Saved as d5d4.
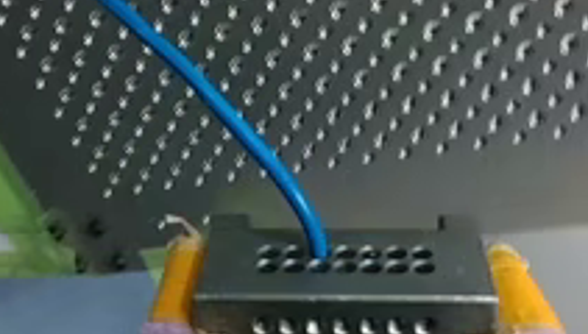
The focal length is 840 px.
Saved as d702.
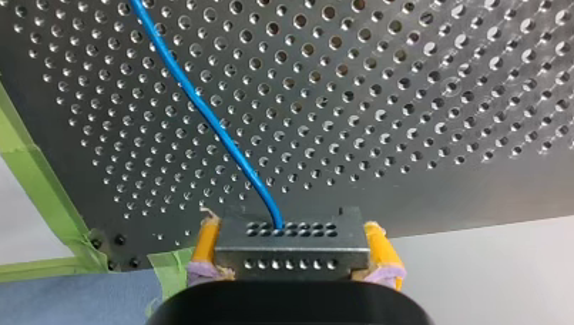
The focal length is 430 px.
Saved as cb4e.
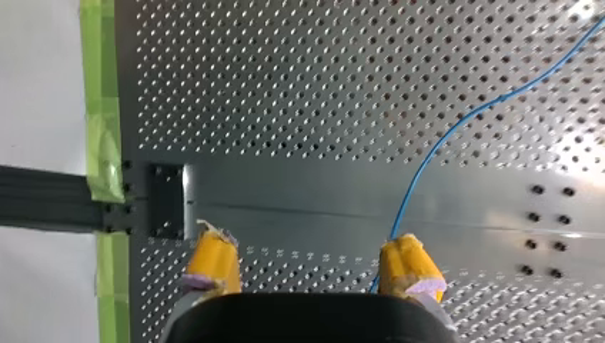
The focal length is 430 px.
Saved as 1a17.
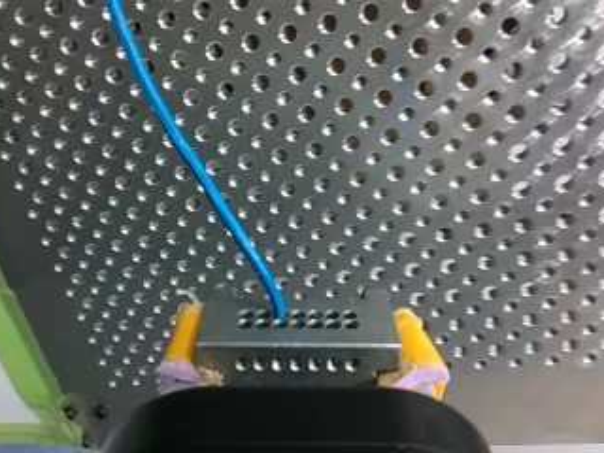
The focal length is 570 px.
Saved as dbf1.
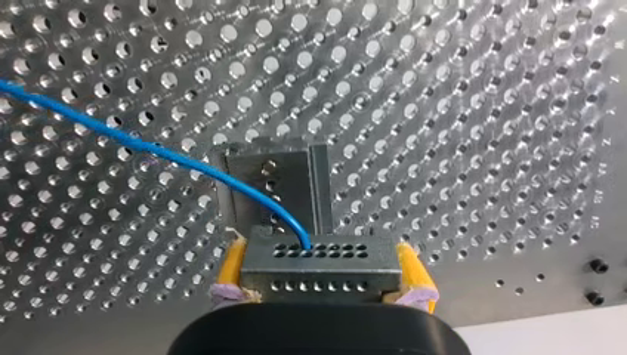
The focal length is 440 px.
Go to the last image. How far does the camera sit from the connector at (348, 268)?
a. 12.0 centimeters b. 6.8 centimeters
a. 12.0 centimeters
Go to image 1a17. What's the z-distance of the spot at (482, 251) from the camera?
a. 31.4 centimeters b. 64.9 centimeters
a. 31.4 centimeters
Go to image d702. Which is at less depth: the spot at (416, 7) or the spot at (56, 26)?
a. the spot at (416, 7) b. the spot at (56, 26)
a. the spot at (416, 7)
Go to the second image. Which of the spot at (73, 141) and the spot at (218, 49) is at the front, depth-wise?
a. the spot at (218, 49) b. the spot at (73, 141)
a. the spot at (218, 49)
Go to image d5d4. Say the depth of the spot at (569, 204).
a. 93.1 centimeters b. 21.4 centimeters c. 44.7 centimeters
c. 44.7 centimeters
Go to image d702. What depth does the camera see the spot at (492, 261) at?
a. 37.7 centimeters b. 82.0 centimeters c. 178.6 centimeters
a. 37.7 centimeters
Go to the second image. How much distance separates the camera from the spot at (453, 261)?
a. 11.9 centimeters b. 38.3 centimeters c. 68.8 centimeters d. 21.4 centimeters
b. 38.3 centimeters
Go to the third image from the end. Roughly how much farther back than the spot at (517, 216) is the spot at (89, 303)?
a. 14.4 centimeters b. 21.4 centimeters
a. 14.4 centimeters
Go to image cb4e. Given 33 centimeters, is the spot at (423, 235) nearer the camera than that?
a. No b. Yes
a. No
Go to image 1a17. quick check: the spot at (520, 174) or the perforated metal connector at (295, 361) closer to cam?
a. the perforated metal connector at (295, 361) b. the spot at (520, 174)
a. the perforated metal connector at (295, 361)
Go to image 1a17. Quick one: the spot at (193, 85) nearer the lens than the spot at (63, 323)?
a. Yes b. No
a. Yes
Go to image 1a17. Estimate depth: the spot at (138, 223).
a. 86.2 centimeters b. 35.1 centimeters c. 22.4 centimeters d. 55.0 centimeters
b. 35.1 centimeters
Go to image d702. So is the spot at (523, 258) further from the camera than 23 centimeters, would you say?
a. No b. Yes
b. Yes
